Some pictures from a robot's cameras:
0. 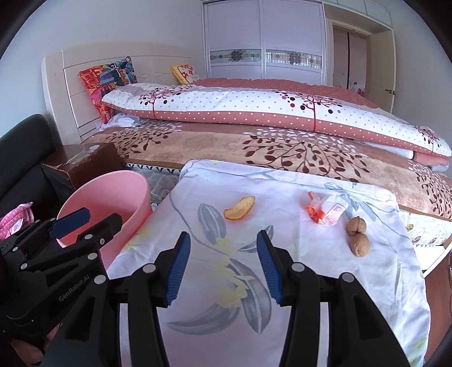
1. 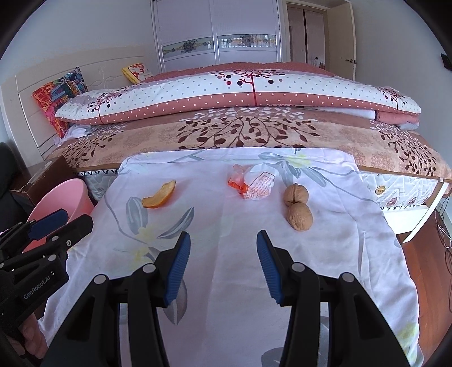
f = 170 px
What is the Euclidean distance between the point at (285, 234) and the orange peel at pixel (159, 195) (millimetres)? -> 188 millimeters
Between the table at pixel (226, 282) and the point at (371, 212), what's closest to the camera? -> The table at pixel (226, 282)
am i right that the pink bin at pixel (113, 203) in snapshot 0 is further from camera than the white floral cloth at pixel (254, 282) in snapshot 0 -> Yes
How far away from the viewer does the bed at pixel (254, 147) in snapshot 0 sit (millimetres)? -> 443 millimeters
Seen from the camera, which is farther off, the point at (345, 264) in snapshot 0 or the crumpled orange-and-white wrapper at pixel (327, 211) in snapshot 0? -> The crumpled orange-and-white wrapper at pixel (327, 211) in snapshot 0
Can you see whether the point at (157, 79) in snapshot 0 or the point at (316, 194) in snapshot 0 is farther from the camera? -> The point at (157, 79) in snapshot 0
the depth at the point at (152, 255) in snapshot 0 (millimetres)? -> 216 millimeters
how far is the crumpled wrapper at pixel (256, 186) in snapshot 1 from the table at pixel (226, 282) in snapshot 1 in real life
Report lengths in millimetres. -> 125 millimeters
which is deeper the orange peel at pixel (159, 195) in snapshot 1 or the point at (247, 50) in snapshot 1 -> The point at (247, 50) in snapshot 1
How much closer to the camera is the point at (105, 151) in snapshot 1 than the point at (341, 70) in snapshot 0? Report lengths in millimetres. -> 1643 millimeters
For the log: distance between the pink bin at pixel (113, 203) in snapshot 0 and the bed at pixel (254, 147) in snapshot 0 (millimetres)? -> 391 millimeters
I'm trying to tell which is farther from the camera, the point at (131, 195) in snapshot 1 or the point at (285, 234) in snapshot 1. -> The point at (131, 195) in snapshot 1
